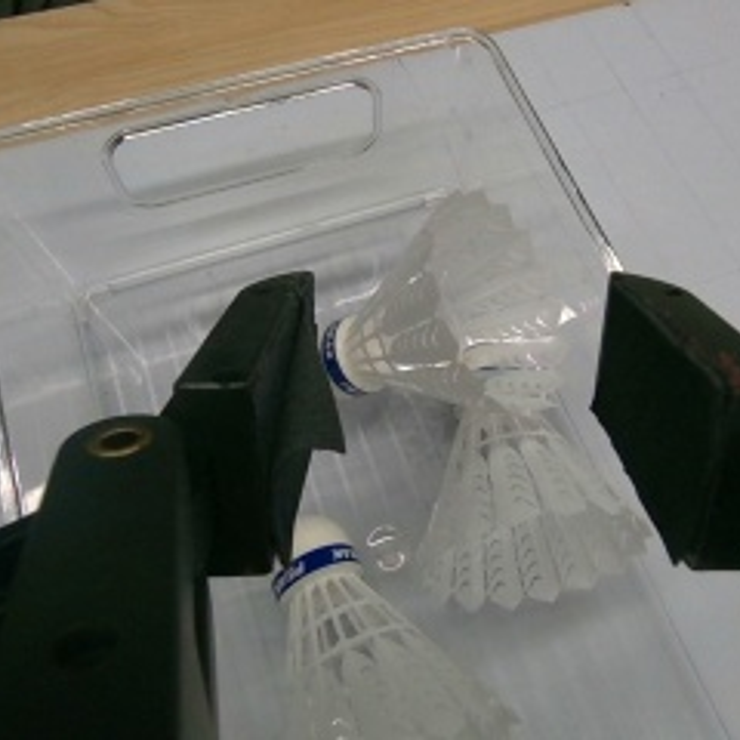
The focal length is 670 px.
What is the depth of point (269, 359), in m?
0.089
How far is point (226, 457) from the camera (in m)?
0.082
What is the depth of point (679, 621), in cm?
21.4
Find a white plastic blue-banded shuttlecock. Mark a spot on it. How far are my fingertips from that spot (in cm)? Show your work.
Where the fingertips would meet: at (456, 341), depth ≈ 10.8 cm
White plastic blue-banded shuttlecock: at (451, 337), depth ≈ 16.6 cm
Forward = object depth - fingertip depth = 16.6 - 10.8 = 5.8 cm
Right of the fingertips ≈ 0.1 cm
Down from the fingertips ≈ -0.4 cm
Straight-line distance = sqrt(forward^2 + right^2 + down^2) = sqrt(5.8^2 + 0.1^2 + (-0.4)^2) = 5.8 cm
